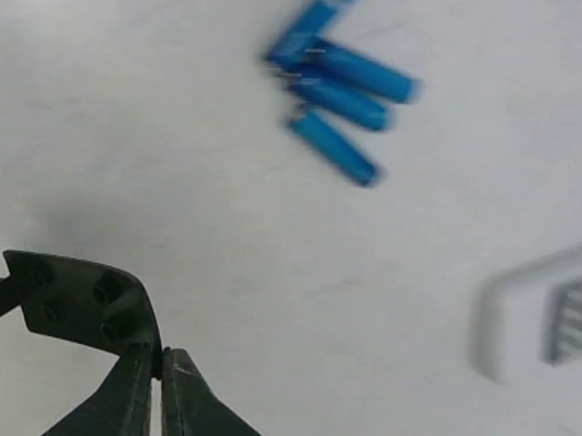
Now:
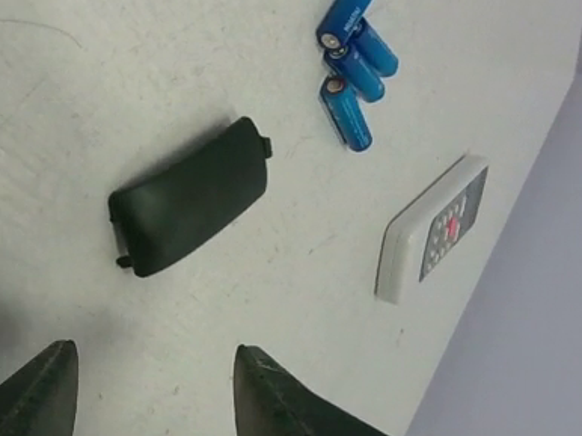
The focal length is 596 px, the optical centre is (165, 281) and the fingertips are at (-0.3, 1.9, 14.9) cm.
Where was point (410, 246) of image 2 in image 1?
[512, 313]
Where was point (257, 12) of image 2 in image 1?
[151, 46]
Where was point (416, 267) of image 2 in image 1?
[532, 342]
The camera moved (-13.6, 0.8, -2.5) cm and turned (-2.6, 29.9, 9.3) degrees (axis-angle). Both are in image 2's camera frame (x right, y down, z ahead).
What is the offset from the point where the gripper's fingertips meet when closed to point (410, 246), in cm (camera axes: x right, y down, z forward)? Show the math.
Same point in image 1: (512, 313)
Lens distortion: small
Without the rotation = (512, 313) rotated by (2.6, -29.9, -9.3) degrees = (168, 258)
Parallax in x = 168 - 410 = -242 px
Pixels from centre = 168 - 165 = 3 px
Depth = (focal length * move right - pixels from centre * move ahead) / parallax = (596 * (-13.6) - 3 * (-2.5)) / (-242) = (-8105.6 - (-7.5)) / (-242) = -8098.1 / (-242) = 33.5 cm
Right of the camera = (x - centre x) * depth / focal length = (410 - 165) * 33.5 / 596 = 13.8 cm
Down from the camera = (y - centre y) * depth / focal length = (246 - 281) * 33.5 / 596 = -2.0 cm
Offset = (right, down, depth) - fingertips = (13.8, -2.0, 33.5) - (-0.3, 1.9, 14.9) = (14.1, -3.9, 18.6) cm
Between the fingers? no
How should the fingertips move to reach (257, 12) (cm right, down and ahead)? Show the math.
Same point in image 1: (151, 46)
Lens distortion: small
Without the rotation = (151, 46) rotated by (2.6, -29.9, -9.3) degrees = (-253, 0)
Parallax in x = -253 - 257 = -510 px
Pixels from centre = -253 - 165 = -418 px
Depth = (focal length * move right - pixels from centre * move ahead) / parallax = (596 * (-13.6) - (-418) * (-2.5)) / (-510) = (-8105.6 - 1045) / (-510) = -9150.6 / (-510) = 17.9 cm
Right of the camera = (x - centre x) * depth / focal length = (257 - 165) * 17.9 / 596 = 2.8 cm
Down from the camera = (y - centre y) * depth / focal length = (12 - 281) * 17.9 / 596 = -8.1 cm
Offset = (right, down, depth) - fingertips = (2.8, -8.1, 17.9) - (-0.3, 1.9, 14.9) = (3.1, -10.0, 3.0) cm
Between the fingers? no
